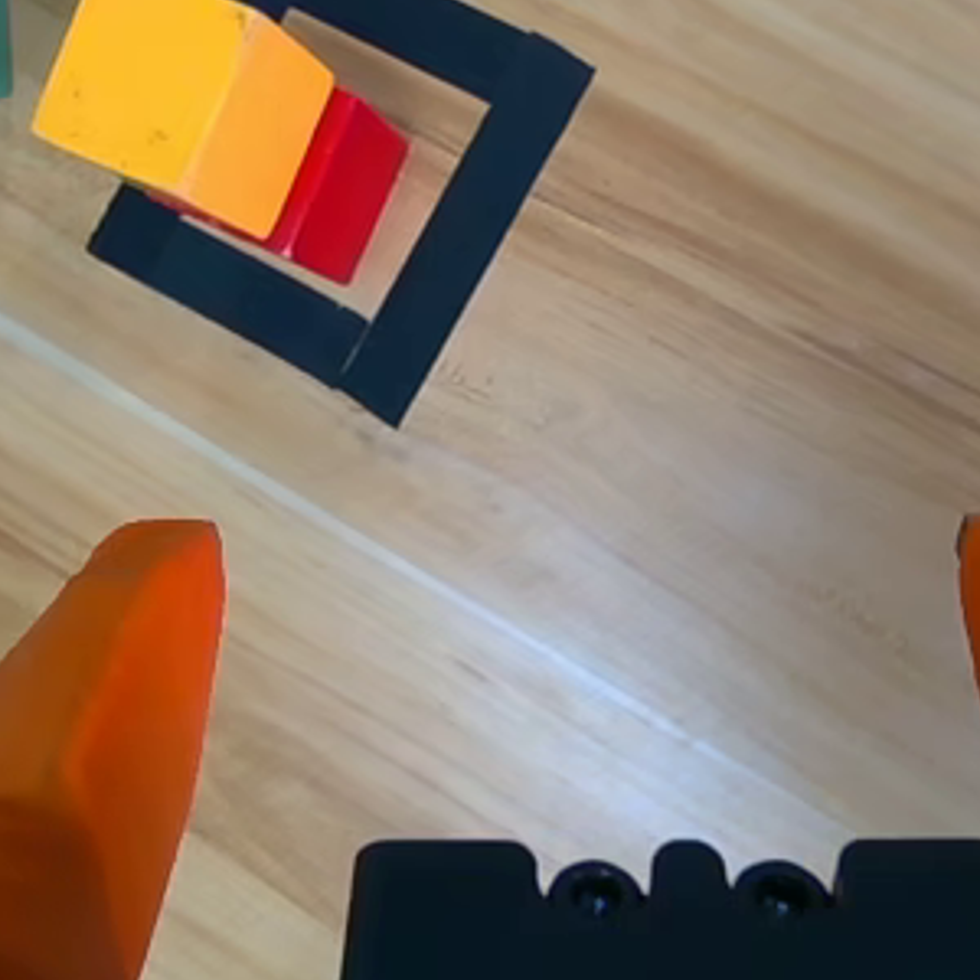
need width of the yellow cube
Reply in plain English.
The yellow cube has a width of 5.3 cm.
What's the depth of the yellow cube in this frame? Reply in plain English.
The depth of the yellow cube is 25.3 cm.
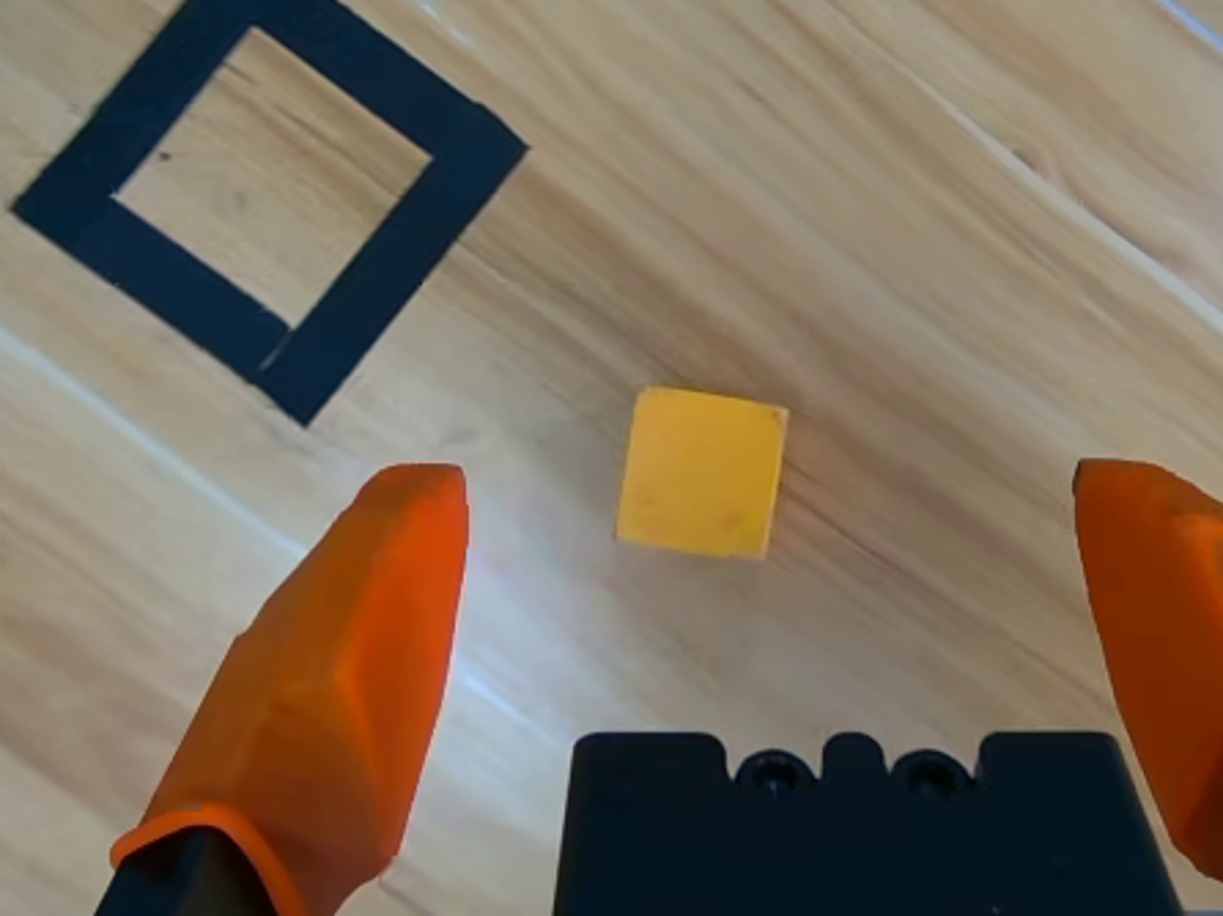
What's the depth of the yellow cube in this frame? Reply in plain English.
The depth of the yellow cube is 28.9 cm.
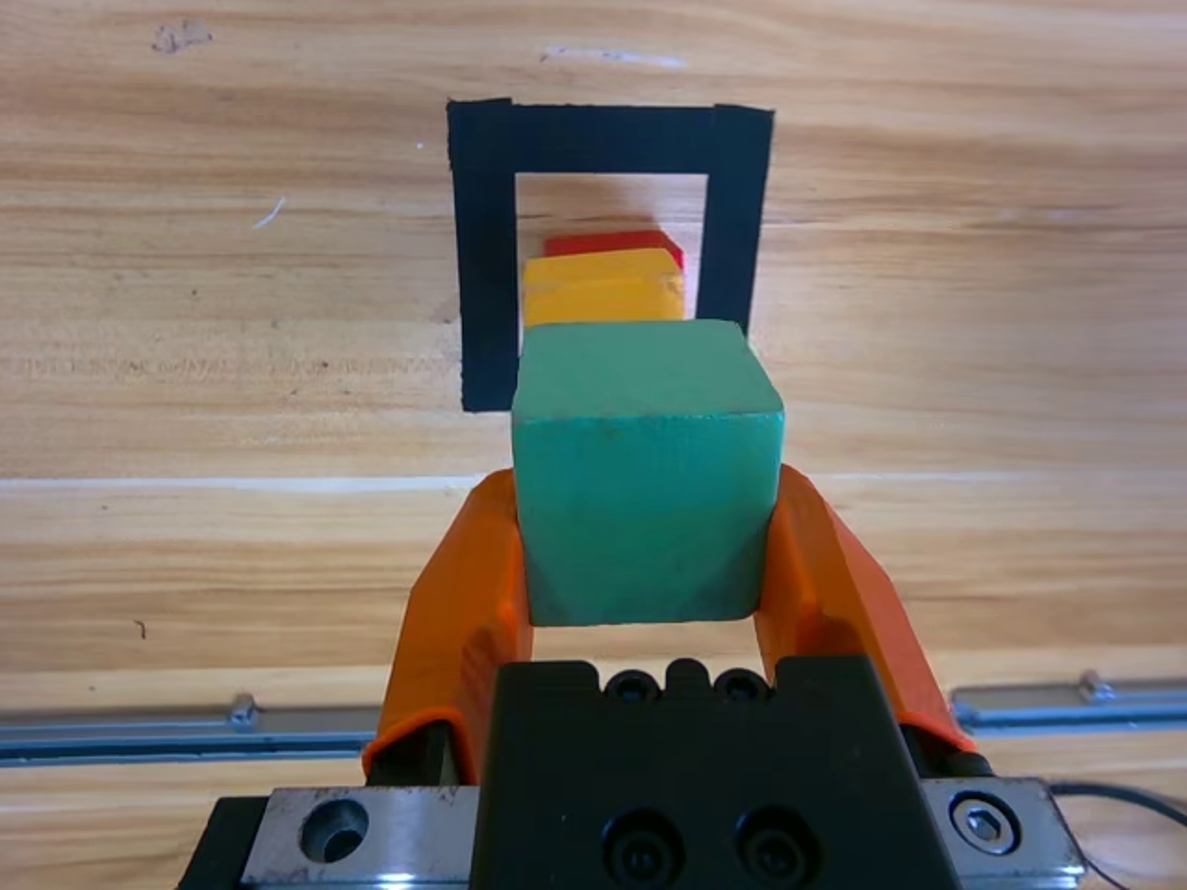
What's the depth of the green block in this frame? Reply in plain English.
The depth of the green block is 10.2 cm.
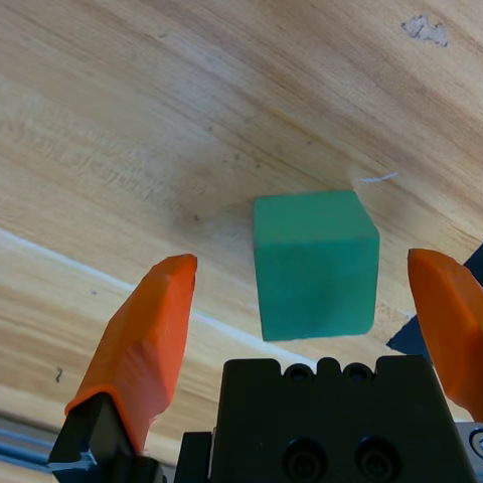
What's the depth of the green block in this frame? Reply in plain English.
The depth of the green block is 12.5 cm.
